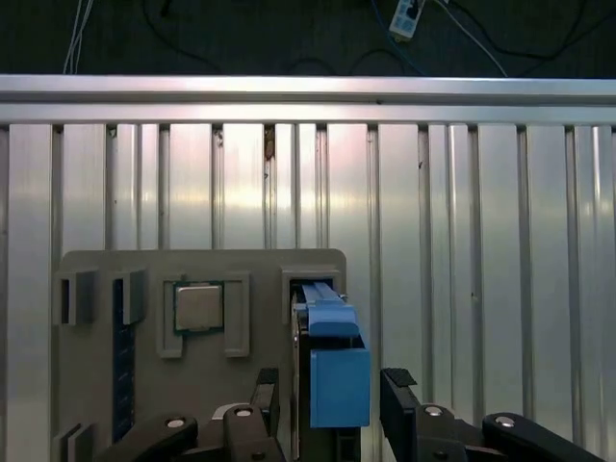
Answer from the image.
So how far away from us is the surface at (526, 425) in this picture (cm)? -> Around 10.6 cm
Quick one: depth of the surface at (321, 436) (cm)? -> Around 13.2 cm
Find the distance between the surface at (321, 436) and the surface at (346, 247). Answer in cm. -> Around 17.3 cm
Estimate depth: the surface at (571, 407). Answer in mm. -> Around 294 mm
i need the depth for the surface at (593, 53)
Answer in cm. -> Around 120.2 cm
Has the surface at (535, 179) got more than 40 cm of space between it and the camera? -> No
